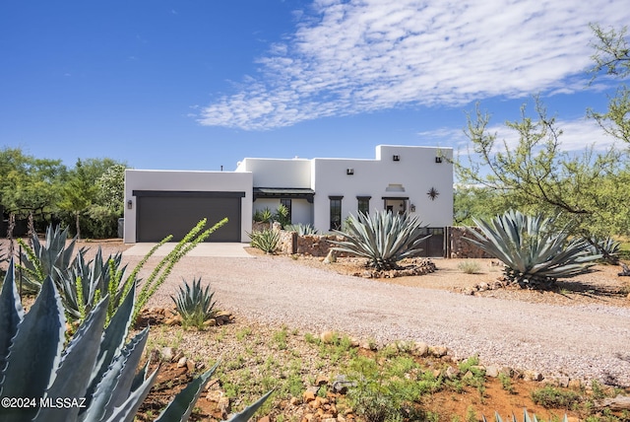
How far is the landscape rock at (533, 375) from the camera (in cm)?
444.9
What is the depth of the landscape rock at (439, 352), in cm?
502.7
